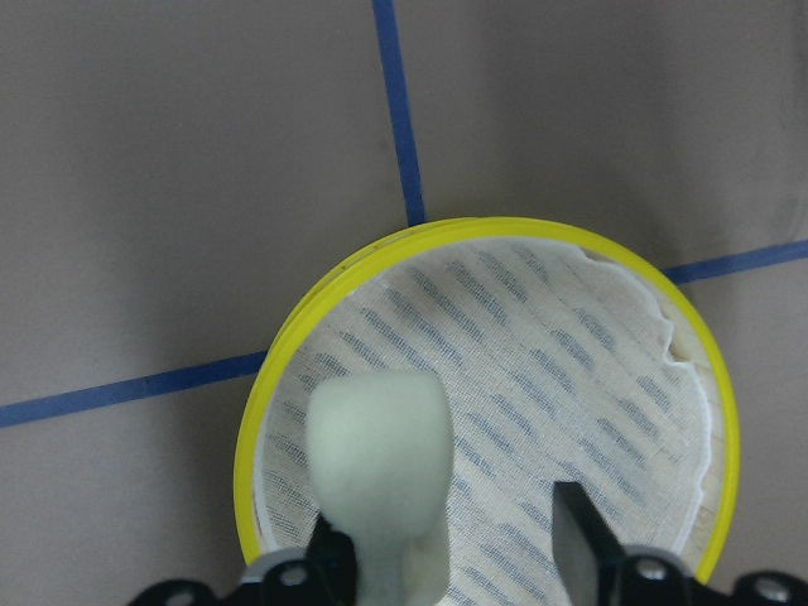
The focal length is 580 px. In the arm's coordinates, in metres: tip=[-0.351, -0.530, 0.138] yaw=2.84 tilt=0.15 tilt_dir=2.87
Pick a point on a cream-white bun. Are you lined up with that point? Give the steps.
Cream-white bun: at (379, 455)
Where the gripper would land: (452, 514)
Error right in the image ≈ -0.021 m
Error up in the image ≈ 0.023 m
Image right, in the arm's axes = (cos(yaw), sin(yaw)) = (cos(2.84), sin(2.84)) = (-0.955, 0.297)
Image up, in the arm's axes = (-sin(yaw), cos(yaw)) = (-0.297, -0.955)
Move = error right × image right + error up × image up = -0.021 × (-0.955, 0.297) + 0.023 × (-0.297, -0.955) = (0.013, -0.028) m
Goal = tip + move = (-0.351, -0.530) + (0.013, -0.028) = (-0.338, -0.558) m
Length of the move = √(0.013² + (-0.028)²) = 0.031 m
Lined up (within 0.02 m)? 0.031 ≥ 0.02, so no
